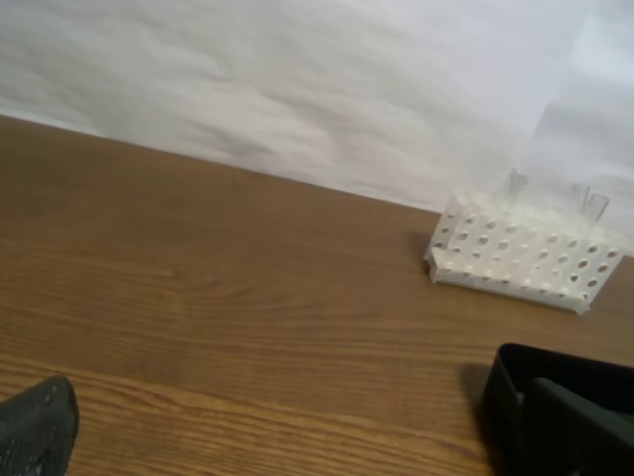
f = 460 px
estimated depth of the point at column 9, row 216 ... 41.0 centimetres
distance camera to the point at column 23, row 351 ... 29.1 centimetres
the point at column 0, row 98 to the point at column 554, row 346 dist ... 73.4 centimetres
closest to lens, the point at column 0, row 98 or the point at column 126, row 461 ... the point at column 126, row 461
camera range to the point at column 72, row 177 ... 50.1 centimetres
